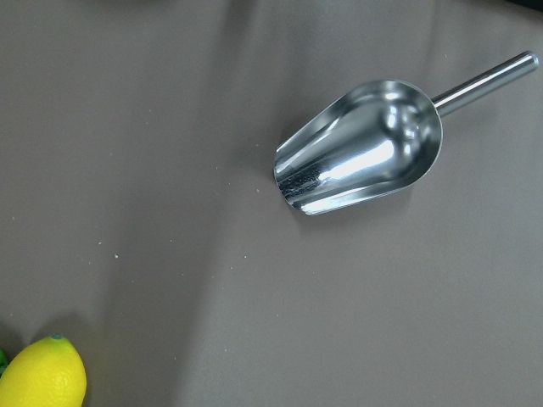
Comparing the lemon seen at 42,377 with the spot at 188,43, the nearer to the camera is the lemon seen at 42,377.
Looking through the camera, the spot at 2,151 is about 36.3 cm away.
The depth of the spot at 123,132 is 36.7 cm.
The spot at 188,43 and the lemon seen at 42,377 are 31.4 cm apart.
